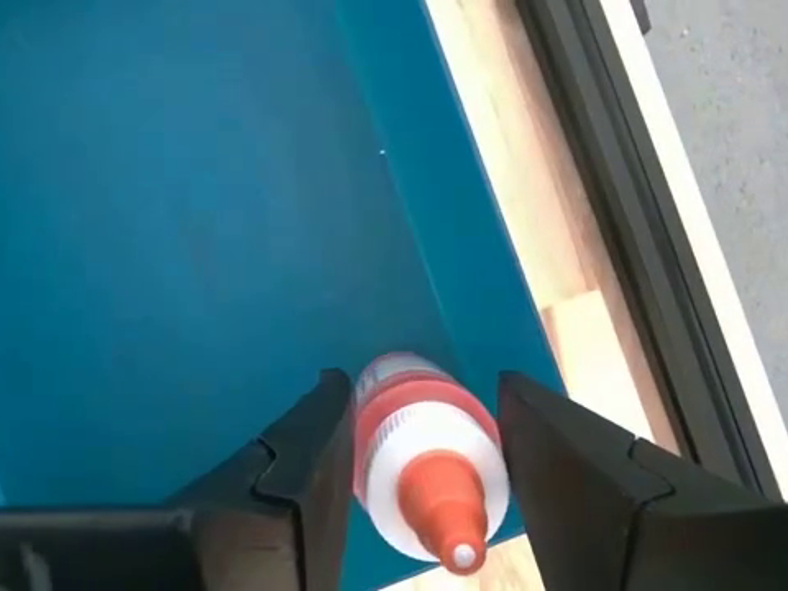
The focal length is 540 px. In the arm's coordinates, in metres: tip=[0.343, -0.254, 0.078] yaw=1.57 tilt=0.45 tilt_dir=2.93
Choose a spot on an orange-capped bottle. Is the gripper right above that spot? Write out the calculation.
Orange-capped bottle: pixel (424, 460)
Spot straight below the gripper: (427, 389)
Gap right in the image ≈ -0.004 m
Gap up in the image ≈ -0.011 m
Image right, in the arm's axes = (cos(yaw), sin(yaw)) = (cos(1.57), sin(1.57)) = (0.001, 1.000)
Image up, in the arm's axes = (-sin(yaw), cos(yaw)) = (-1.000, 0.001)
Move = gap right × image right + gap up × image up = -0.004 × (0.001, 1.000) + (-0.011) × (-1.000, 0.001) = (0.011, -0.004) m
Target = tip + move = (0.343, -0.254) + (0.011, -0.004) = (0.354, -0.258) m
Length of the move = √(0.011² + (-0.004)²) = 0.012 m
Lined up (within 0.02 m)? 0.012 < 0.02, so yes
